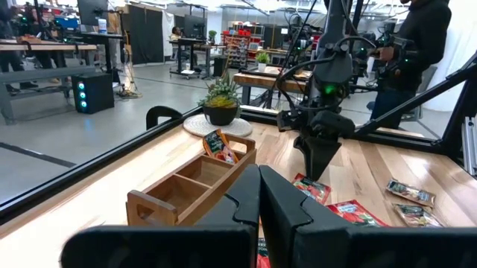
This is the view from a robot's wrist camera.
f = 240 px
left/right distance from the fingertips to the wooden tray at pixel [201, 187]
Give it in cm.
=> Left 6.6 cm
Up or down, going by the wrist camera, to point the end effector at the wooden tray?
=> Down
How far forward, along the gripper's axis, is the wooden tray from the tips of the jaws (cm)?
=> 20.2 cm
